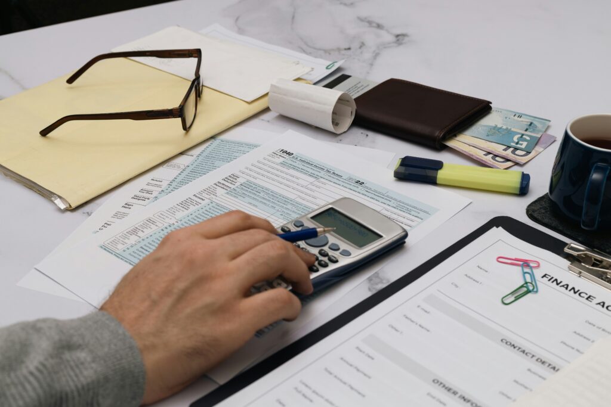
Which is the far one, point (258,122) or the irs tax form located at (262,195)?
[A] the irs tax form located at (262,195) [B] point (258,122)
B
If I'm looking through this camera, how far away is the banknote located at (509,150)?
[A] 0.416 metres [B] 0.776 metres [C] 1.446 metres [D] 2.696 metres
B
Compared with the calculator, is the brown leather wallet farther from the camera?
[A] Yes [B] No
A
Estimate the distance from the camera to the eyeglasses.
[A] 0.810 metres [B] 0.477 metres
A
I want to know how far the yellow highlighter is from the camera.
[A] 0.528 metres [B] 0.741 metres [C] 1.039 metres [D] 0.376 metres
B
